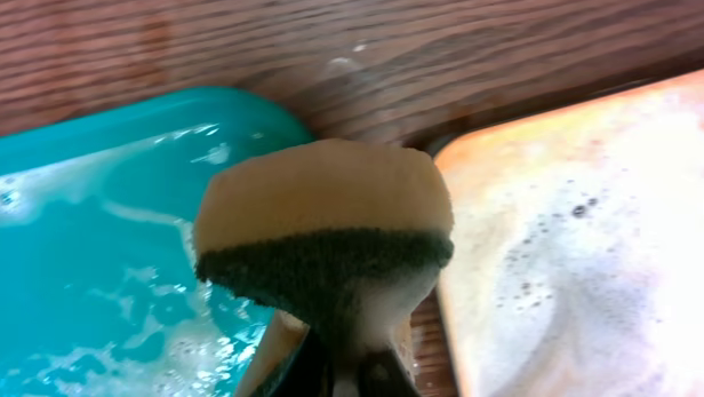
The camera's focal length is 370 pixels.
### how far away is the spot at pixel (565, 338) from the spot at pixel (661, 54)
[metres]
approx. 0.148 metres

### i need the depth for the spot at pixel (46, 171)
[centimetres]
approx. 15.3 centimetres

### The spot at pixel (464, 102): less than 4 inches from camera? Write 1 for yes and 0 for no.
0

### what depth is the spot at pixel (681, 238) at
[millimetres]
approx. 191 millimetres

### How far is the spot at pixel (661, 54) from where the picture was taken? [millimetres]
approx. 176 millimetres

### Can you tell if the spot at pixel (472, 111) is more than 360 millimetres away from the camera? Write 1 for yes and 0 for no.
0

